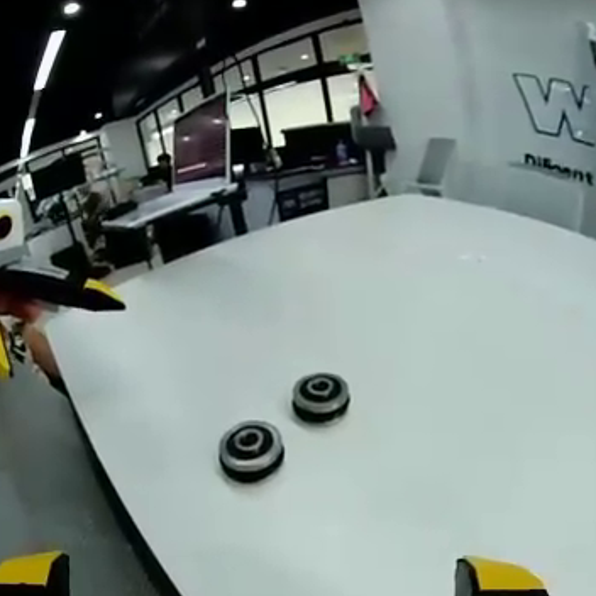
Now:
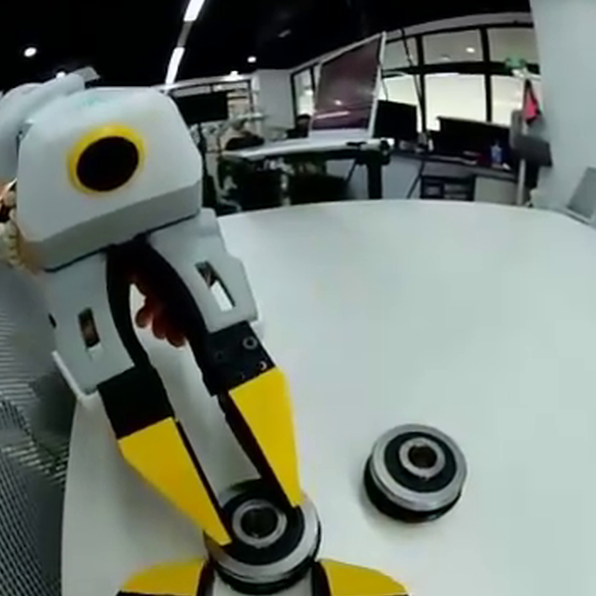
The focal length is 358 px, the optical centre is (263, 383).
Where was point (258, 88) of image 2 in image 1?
[107, 144]
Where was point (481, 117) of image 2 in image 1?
[322, 119]
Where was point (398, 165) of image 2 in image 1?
[255, 190]
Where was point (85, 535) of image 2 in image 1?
[144, 502]
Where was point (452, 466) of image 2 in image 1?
[339, 386]
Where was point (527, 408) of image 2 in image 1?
[384, 348]
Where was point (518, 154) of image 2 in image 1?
[363, 146]
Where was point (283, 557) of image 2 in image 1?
[268, 451]
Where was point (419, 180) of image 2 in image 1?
[276, 199]
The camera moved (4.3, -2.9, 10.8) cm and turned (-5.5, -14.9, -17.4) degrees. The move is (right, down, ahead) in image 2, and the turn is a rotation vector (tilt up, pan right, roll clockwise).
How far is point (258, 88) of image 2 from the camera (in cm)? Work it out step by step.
Match in image 1: (107, 144)
Lens distortion: too large to triangulate
Depth by eye ≈ 367.2 cm
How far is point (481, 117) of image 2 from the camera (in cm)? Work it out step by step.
Match in image 1: (322, 119)
Lens distortion: too large to triangulate
Depth by eye ≈ 196.8 cm
